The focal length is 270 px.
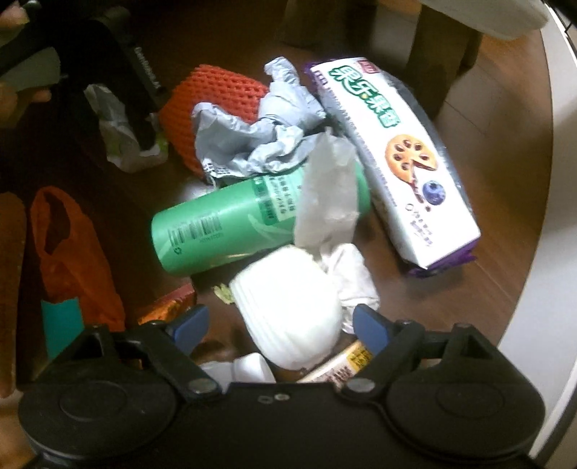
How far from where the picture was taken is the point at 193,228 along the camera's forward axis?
155 mm

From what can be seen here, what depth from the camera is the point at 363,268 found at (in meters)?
0.165

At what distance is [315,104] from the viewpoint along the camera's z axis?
0.601ft

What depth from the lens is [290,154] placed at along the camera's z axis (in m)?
0.162

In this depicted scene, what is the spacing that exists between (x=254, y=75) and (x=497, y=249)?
28.7 centimetres

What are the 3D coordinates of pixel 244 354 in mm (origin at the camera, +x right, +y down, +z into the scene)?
(-31, 81, 185)

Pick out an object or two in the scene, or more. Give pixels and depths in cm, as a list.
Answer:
- green bottle (224, 224): 15.5 cm
- white ribbed foam cup (292, 318): 15.2 cm
- orange plastic bag (72, 245): 18.2 cm
- shiny red-gold wrapper (170, 303): 18.0 cm
- white-and-purple biscuit pack (393, 155): 15.3 cm

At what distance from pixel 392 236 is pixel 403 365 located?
0.380 ft

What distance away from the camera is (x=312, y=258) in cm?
16.6

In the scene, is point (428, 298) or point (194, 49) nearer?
point (428, 298)

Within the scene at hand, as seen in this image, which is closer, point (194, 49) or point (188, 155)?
point (188, 155)

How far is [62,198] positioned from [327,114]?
0.896ft

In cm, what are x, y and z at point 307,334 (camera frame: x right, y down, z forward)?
(1.2, 5.2, 15.0)

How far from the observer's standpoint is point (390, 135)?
15.5cm

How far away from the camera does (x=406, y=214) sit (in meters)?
0.147

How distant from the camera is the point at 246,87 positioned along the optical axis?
184 mm

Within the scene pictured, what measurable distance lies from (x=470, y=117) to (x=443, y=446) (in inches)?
11.88

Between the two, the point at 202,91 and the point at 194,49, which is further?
the point at 194,49
